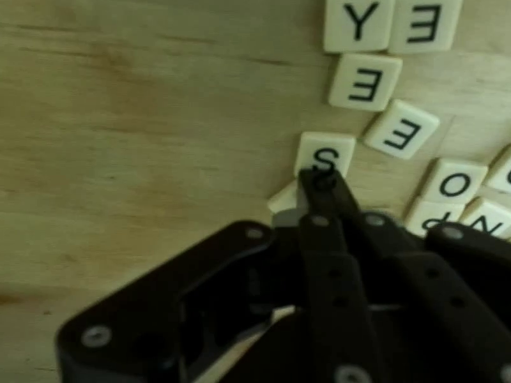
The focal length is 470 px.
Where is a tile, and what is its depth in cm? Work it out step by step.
Pixel: (398, 135)
Edge pixels: (390, 154), (413, 105)
Apparent size = sqrt((413 - 390)^2 + (154 - 105)^2) = 54 px
Real size ≈ 1.9 cm
Depth = focal length * real size / apparent size = 470 * 1.9 / 54 = 16.5 cm
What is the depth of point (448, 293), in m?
0.09
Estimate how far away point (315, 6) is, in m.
0.14
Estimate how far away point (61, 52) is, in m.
0.14
